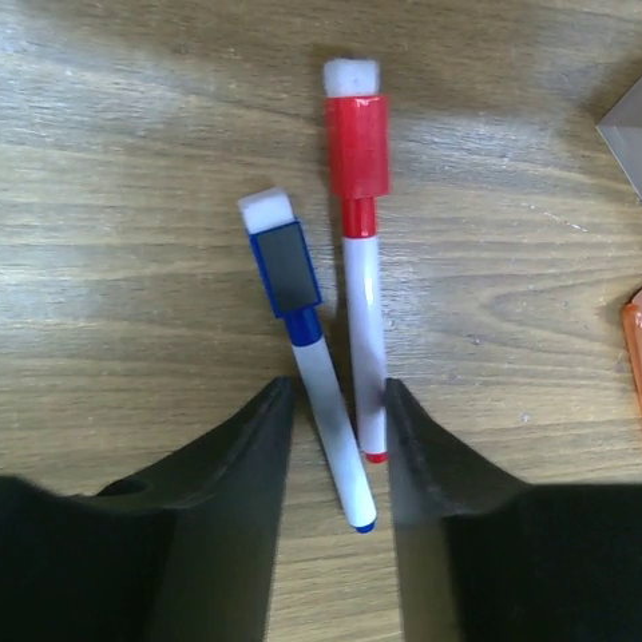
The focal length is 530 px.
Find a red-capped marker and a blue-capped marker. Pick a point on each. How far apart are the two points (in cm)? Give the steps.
Red-capped marker: at (357, 107), depth ≈ 12.1 cm
Blue-capped marker: at (277, 240), depth ≈ 12.6 cm
Difference in the image plane ≈ 3.5 cm
Depth difference = 12.6 - 12.1 = 0.5 cm
Straight-line distance = sqrt(difference in the image plane^2 + depth difference^2) = sqrt(3.5^2 + 0.5^2) = 3.5 cm
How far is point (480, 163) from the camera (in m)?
0.15
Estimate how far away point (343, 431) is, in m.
0.16
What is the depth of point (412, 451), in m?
0.09
